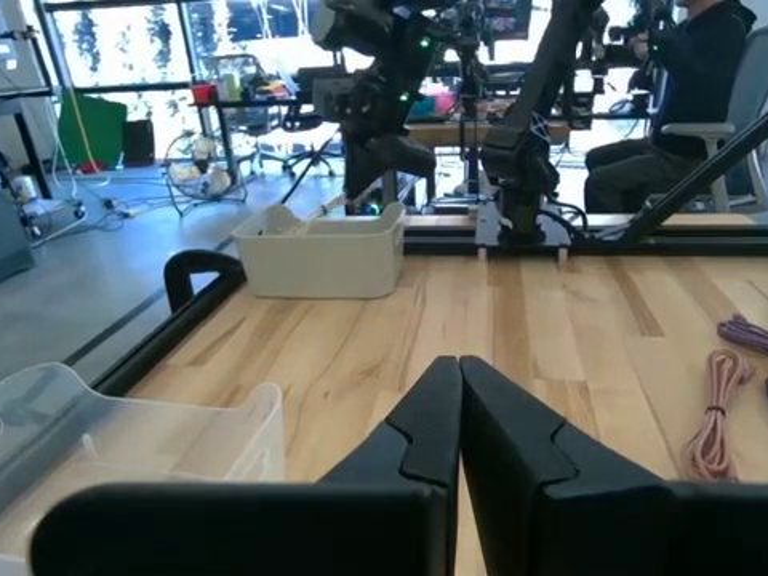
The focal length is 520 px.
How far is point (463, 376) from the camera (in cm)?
9.4
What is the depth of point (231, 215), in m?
3.76
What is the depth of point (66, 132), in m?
3.65
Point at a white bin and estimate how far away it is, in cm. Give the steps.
Position in the image: (340, 261)
Endpoints: (239, 253), (402, 250)
Size in the image = sqrt((402 - 239)^2 + (253 - 250)^2) = 163 px
Physical size ≈ 19.0 cm
Distance = focal length * physical size / size in the image = 520 * 19.0 / 163 = 60.6 cm
